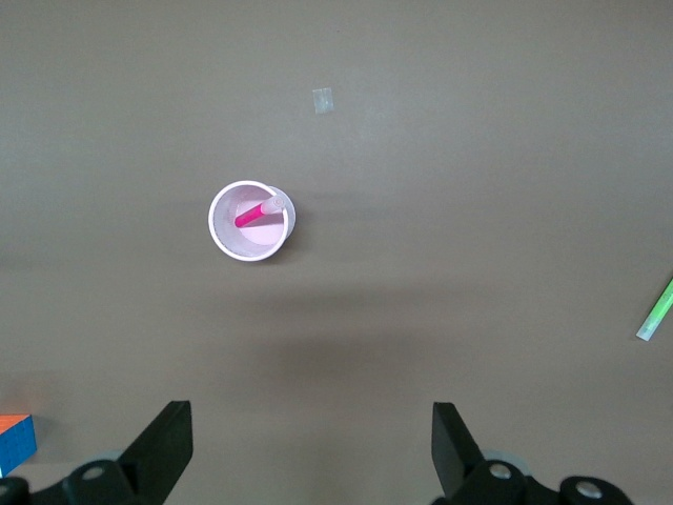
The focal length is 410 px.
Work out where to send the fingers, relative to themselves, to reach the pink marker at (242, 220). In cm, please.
You'd move 11.5 cm to the left, 7.7 cm up and 36.6 cm forward.
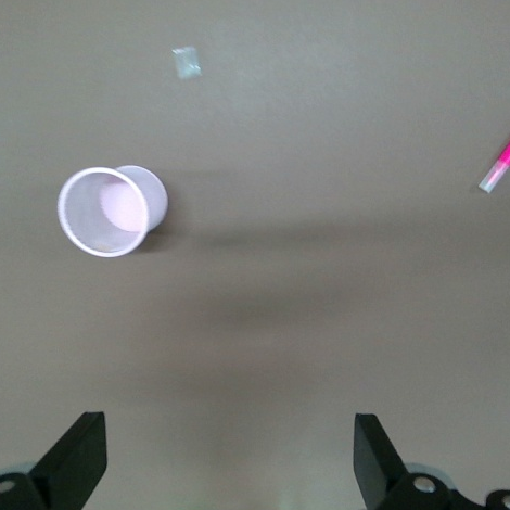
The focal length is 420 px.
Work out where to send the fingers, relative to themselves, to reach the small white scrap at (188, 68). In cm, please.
You'd move 6.6 cm to the left, 24.8 cm up and 31.3 cm forward.
